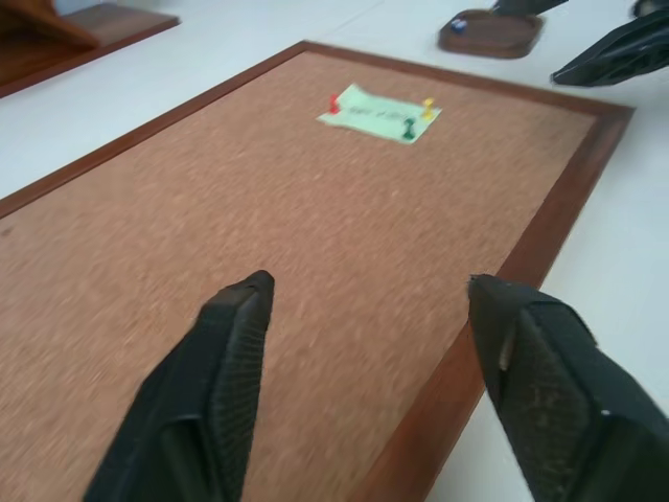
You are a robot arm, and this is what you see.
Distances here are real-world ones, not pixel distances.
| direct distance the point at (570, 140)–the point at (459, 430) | 20 centimetres |
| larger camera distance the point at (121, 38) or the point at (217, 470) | the point at (121, 38) |
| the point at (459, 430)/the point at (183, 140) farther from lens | the point at (183, 140) |
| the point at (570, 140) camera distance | 25 centimetres |
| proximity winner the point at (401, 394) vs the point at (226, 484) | the point at (226, 484) |
